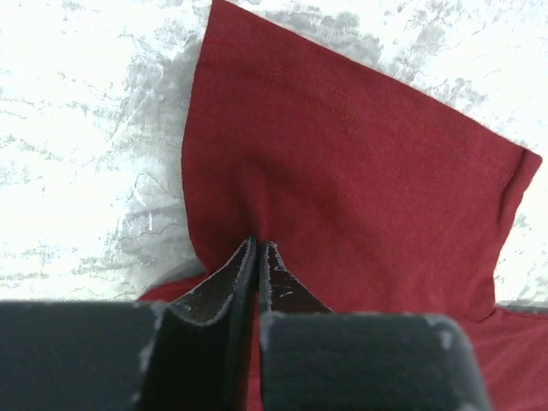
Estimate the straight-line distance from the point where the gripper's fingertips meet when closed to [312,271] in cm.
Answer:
3.1

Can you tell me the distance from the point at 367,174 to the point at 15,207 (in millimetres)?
143

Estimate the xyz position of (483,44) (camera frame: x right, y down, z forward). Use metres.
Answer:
(0.098, -0.076, 0.154)

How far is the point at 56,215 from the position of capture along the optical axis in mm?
126

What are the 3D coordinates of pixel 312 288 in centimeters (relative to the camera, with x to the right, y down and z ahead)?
(1.9, 4.0, 16.5)

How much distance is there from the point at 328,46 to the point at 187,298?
110 mm

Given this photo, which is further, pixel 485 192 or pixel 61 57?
pixel 485 192

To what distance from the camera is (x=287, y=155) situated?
0.140 metres

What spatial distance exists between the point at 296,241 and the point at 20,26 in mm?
127

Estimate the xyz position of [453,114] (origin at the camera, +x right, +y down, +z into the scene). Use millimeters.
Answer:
(87, -45, 159)

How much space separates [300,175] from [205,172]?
0.040m

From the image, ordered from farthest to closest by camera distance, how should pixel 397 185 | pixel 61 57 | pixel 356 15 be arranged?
pixel 397 185
pixel 356 15
pixel 61 57

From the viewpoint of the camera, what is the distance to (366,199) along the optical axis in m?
0.156

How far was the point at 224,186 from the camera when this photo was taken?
137 millimetres

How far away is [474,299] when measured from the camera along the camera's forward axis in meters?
0.200

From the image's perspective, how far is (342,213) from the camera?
15.5 cm

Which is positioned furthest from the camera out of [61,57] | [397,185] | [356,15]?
[397,185]

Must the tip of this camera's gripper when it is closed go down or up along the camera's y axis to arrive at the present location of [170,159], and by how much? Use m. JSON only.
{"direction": "up", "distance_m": 0.037}

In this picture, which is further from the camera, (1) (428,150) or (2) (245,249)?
(1) (428,150)

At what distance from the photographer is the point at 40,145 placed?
0.117 metres

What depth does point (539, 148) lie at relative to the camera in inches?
7.27

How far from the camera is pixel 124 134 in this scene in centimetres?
12.4

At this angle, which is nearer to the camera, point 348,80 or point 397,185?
point 348,80

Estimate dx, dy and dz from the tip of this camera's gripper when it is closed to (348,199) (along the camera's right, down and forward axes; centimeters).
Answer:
(4.0, -2.2, 0.4)

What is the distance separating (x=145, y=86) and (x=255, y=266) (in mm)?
76

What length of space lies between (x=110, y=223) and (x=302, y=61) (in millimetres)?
100

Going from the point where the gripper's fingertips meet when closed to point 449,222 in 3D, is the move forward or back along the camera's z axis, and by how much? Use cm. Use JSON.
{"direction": "forward", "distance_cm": 2.9}
